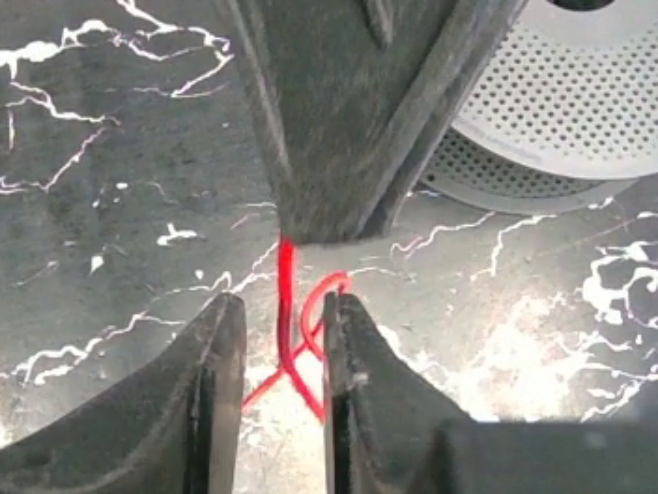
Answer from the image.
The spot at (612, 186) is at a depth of 15.3in.
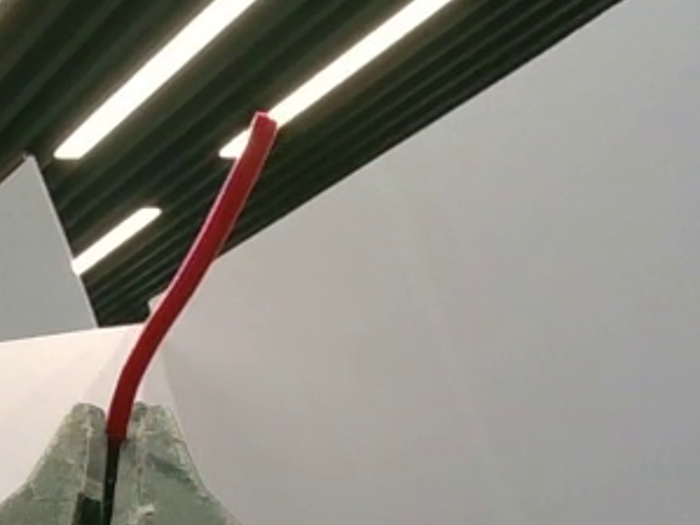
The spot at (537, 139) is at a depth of 35.6in.
